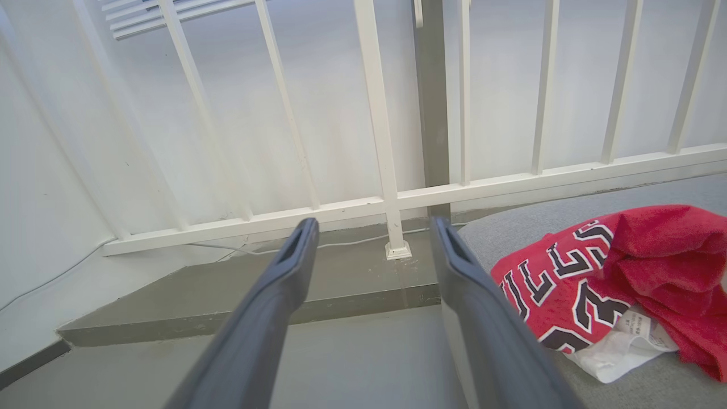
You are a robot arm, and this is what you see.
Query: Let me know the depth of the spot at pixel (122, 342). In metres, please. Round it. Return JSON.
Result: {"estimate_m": 0.77}
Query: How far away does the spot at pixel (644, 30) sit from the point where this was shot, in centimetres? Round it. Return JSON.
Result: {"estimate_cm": 77}
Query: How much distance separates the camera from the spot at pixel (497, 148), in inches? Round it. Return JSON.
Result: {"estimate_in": 37}
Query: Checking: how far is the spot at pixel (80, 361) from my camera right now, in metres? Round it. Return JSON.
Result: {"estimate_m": 0.74}
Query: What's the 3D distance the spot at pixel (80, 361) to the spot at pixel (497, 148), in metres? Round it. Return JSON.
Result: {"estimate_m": 1.43}
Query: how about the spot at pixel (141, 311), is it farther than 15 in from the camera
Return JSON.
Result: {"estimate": true}
